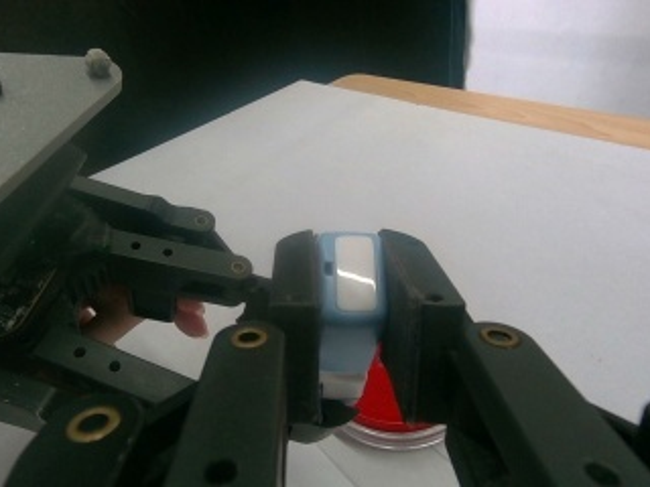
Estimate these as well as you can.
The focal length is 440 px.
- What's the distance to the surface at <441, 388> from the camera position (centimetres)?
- around 7.8 centimetres
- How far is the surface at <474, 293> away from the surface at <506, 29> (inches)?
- around 61.7 inches
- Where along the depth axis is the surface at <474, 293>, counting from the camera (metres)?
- around 0.256 metres
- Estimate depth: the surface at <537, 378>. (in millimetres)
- around 62 millimetres
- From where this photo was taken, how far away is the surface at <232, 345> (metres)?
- around 0.068 metres
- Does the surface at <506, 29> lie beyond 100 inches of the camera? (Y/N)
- N
